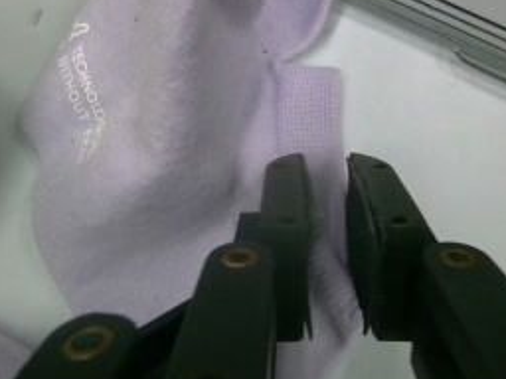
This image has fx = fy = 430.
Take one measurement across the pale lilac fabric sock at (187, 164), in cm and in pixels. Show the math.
Real span ~ 7.6 cm
Edge pixels: (39, 173), (343, 156)
Apparent span = sqrt((343 - 39)**2 + (173 - 156)**2) = 304 px
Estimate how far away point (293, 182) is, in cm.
8.7
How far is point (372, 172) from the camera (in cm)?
9.0
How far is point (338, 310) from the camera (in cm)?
9.1
